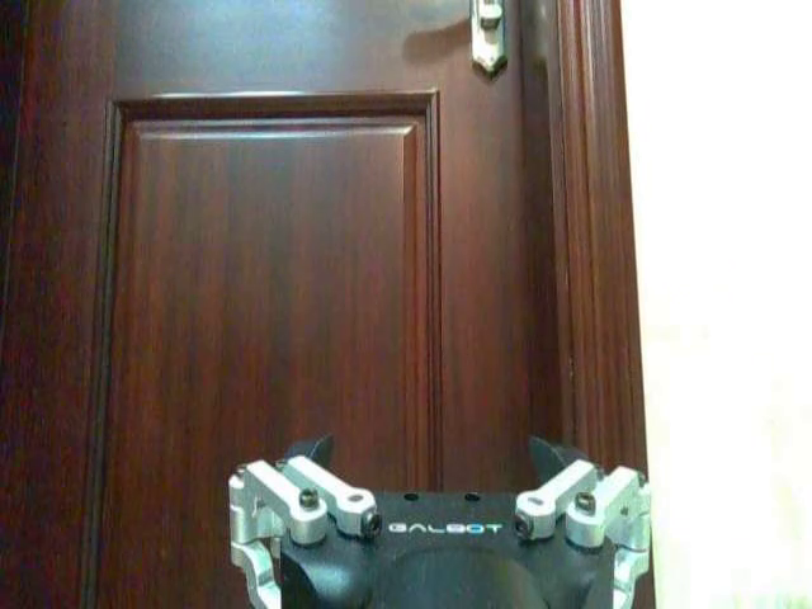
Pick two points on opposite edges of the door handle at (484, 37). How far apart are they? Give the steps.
Real size ≈ 4.3 cm
Edges: (472, 38), (504, 37)
Apparent size = √((504 - 472)² + (38 - 37)²) = 32 px
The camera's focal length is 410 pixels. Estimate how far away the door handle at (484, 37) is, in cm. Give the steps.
Distance = focal length · real size / apparent size = 410 · 4.3 / 32 = 55.1 cm
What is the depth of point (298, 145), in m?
0.55
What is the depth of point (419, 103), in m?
0.56
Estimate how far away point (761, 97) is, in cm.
45.7
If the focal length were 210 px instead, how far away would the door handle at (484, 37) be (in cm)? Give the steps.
Distance = focal length · real size / apparent size = 210 · 4.3 / 32 = 28.2 cm
